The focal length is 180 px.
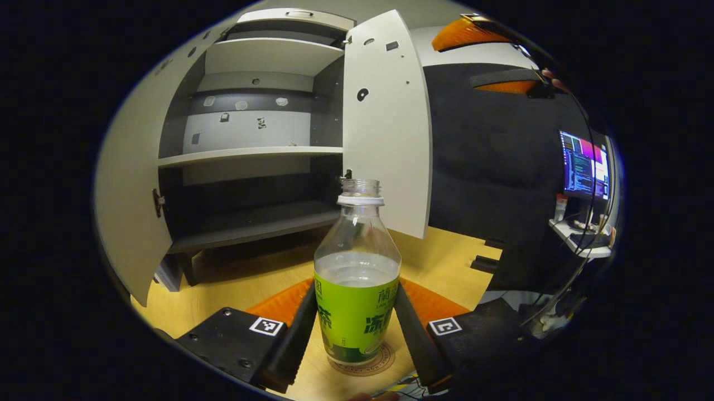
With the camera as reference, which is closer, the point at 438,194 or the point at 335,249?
the point at 335,249

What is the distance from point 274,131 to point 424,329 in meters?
0.696

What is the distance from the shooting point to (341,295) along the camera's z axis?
94mm

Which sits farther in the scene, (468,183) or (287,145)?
(468,183)

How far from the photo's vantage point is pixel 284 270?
1.359ft

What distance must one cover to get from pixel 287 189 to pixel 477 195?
3.457ft

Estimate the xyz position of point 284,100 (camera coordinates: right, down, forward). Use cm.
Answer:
(-27.4, -44.4, 53.4)

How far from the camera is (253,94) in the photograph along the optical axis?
454mm

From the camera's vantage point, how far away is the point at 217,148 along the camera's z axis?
0.440 meters

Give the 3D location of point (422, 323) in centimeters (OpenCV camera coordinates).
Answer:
(3.6, 7.5, 7.1)

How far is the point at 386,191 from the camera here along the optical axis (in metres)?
0.338

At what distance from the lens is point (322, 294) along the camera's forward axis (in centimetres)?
10.2

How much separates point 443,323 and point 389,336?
0.770ft

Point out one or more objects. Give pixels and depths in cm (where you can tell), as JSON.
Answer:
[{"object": "light wooden tabletop", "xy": [446, 262], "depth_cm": 42.4}, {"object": "round brown coaster", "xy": [362, 370]}, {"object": "green label", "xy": [357, 293], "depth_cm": 9.3}]

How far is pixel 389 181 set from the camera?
0.328 metres

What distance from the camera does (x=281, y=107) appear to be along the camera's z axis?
1.767 ft

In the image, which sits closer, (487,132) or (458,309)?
(458,309)

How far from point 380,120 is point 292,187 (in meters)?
0.422
